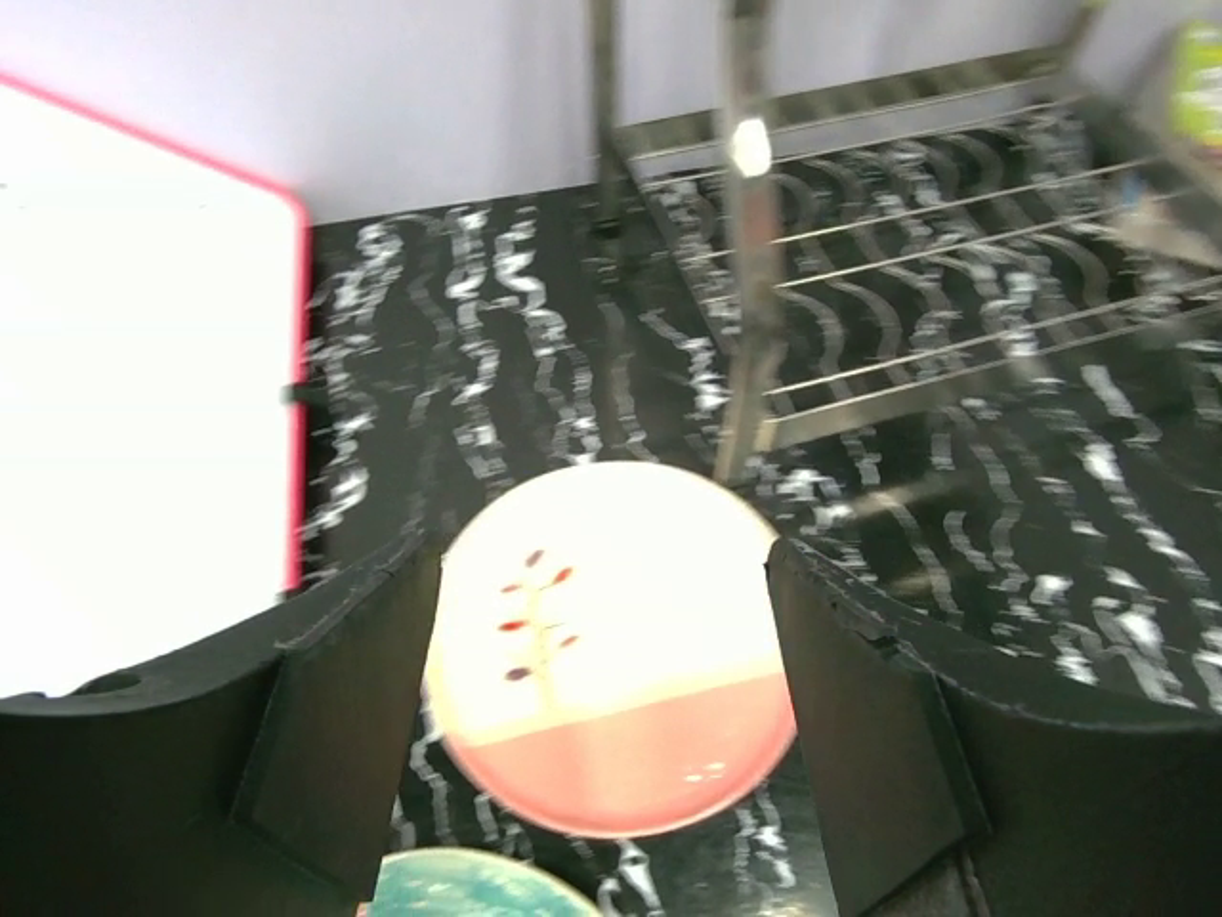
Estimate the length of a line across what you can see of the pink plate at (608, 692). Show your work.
True span: about 20.6 cm
Edges: (585, 466), (623, 835)
Apparent span = sqrt((623 - 585)^2 + (835 - 466)^2) = 371 px
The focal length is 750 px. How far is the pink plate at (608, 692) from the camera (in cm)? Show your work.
Depth = focal length * true span / apparent span = 750 * 20.6 / 371 = 41.6 cm
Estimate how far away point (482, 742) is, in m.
0.378
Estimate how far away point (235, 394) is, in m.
0.450
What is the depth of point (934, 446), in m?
0.477
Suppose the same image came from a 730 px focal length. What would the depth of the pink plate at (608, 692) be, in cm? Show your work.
Depth = focal length * true span / apparent span = 730 * 20.6 / 371 = 40.5 cm
